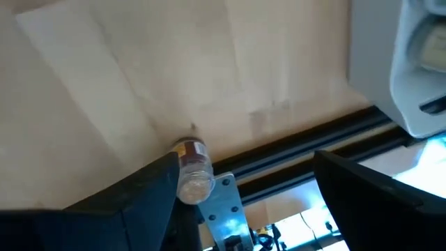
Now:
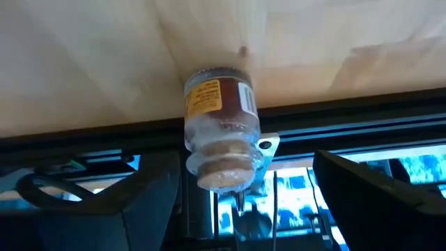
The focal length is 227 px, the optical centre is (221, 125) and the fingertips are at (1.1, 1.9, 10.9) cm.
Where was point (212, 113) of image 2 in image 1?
[181, 158]
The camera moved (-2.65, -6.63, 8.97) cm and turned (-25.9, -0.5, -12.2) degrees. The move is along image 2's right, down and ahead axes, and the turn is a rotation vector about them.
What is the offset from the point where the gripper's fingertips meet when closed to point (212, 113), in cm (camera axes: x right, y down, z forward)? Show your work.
Same point in image 1: (181, 158)
Lens distortion: small
With the camera's turn undone = (181, 158) rotated by (25.9, 0.5, 12.2) degrees = (186, 44)
Shift in y = 44 − 113 = -69 px
Pixels from centre = 44 − 125 = -81 px
Depth = (focal length × move down − pixels from centre × move ahead) ÷ shift = (227 × (-6.63) − (-81) × 8.97) ÷ (-69) = (-1505.01 − (-726.57)) ÷ (-69) = -778.44 ÷ (-69) = 11.3 cm
Right of the camera = (x − centre x) × depth ÷ focal length = (212 − 221) × 11.3 ÷ 227 = -0.4 cm
Down from the camera = (y − centre y) × depth ÷ focal length = (113 − 125) × 11.3 ÷ 227 = -0.6 cm
Offset = (right, down, depth) − fingertips = (-0.4, -0.6, 11.3) − (1.1, 1.9, 10.9) = (-1.5, -2.5, 0.4) cm
Would the fingertips close on that exact spot? no
